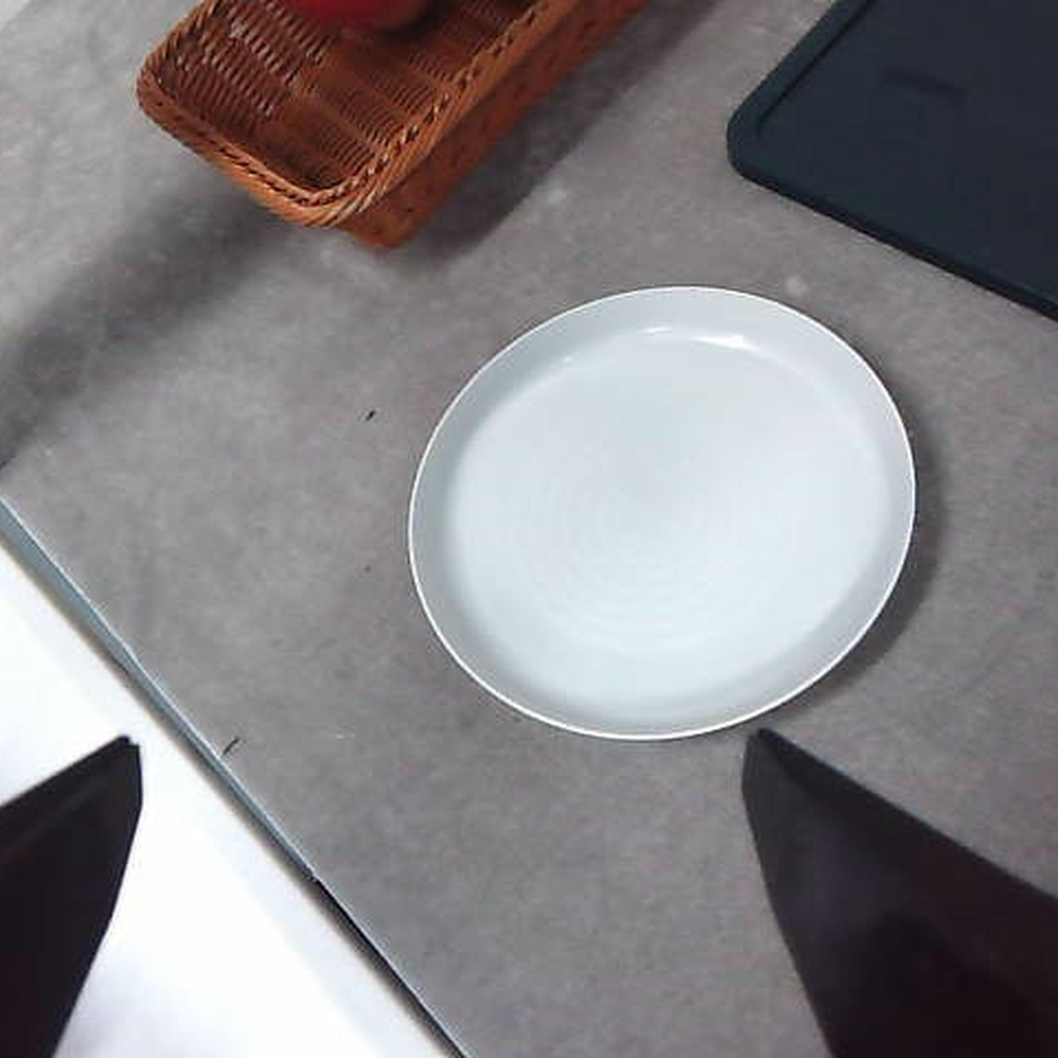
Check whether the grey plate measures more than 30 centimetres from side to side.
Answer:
no
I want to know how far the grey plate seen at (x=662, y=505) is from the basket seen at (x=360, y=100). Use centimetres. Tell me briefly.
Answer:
Looks like 29.8 centimetres.
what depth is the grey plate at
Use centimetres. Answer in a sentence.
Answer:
I'd say 38.1 centimetres.
